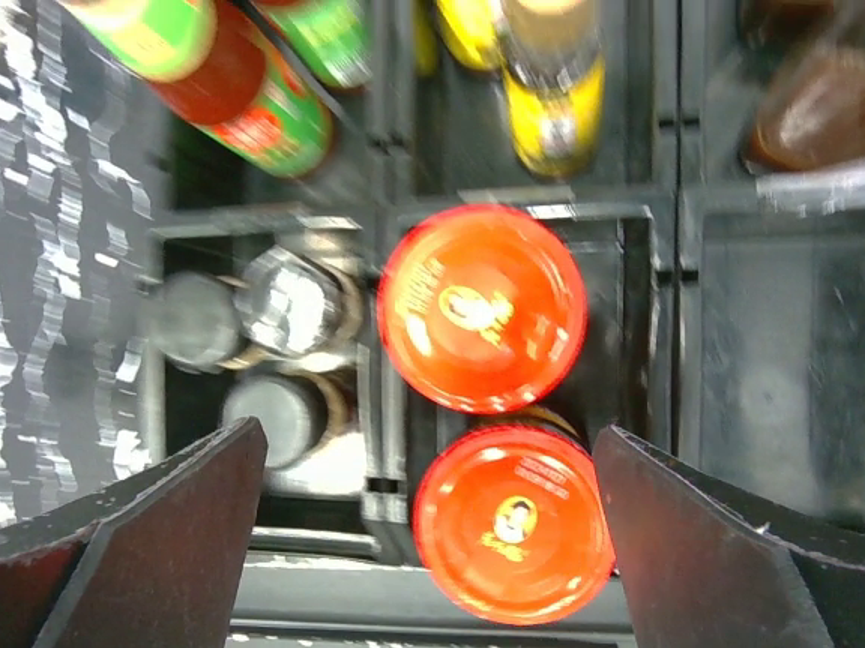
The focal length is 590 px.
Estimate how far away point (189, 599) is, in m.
0.107
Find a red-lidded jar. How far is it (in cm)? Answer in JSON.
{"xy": [482, 300], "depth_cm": 18.7}
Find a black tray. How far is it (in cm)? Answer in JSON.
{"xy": [620, 381], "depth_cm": 30.9}
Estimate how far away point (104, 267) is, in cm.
38.0
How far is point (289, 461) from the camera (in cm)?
23.7
